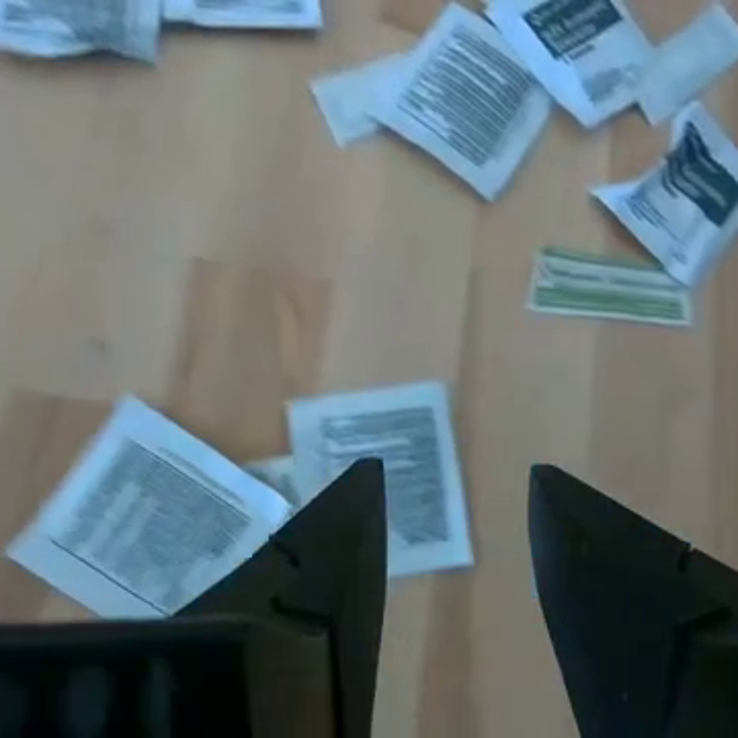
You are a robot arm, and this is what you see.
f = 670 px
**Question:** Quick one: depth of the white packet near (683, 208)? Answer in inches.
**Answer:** 9.2 inches

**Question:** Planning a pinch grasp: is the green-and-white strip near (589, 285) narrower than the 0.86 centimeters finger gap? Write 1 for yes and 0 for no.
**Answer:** 0

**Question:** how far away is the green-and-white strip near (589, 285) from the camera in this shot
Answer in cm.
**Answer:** 22.5 centimeters

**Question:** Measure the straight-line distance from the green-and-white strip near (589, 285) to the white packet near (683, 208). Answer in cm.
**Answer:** 4.8 centimeters

